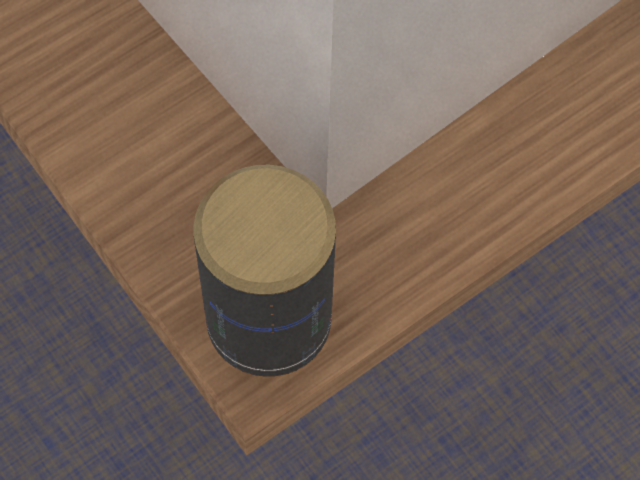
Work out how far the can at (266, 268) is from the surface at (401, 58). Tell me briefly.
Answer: Just about 0.13 m.
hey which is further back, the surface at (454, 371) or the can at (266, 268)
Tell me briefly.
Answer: Looks like the surface at (454, 371).
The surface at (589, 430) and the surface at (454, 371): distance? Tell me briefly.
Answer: About 0.14 m apart.
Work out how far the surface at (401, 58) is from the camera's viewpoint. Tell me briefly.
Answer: That's 0.78 m.
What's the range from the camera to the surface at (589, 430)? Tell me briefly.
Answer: Roughly 1.51 m from the viewpoint.
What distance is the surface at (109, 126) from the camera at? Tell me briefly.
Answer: Close to 0.90 m.
